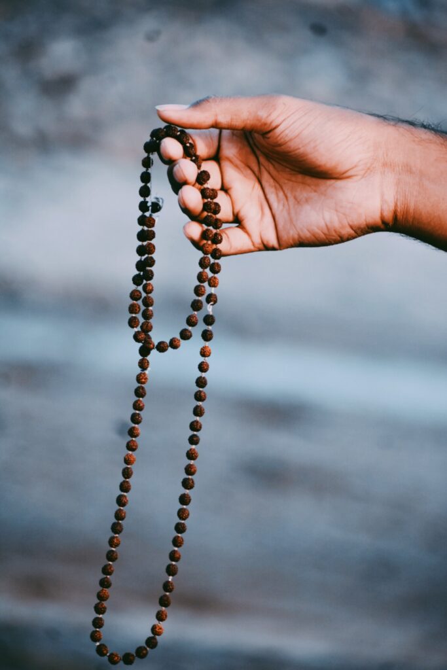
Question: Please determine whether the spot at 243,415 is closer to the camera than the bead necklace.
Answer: nope

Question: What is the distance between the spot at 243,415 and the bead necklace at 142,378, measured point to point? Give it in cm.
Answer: 19.3 cm

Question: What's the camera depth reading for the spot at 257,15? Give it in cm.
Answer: 76.1 cm

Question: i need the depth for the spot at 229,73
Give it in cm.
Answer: 76.7 cm

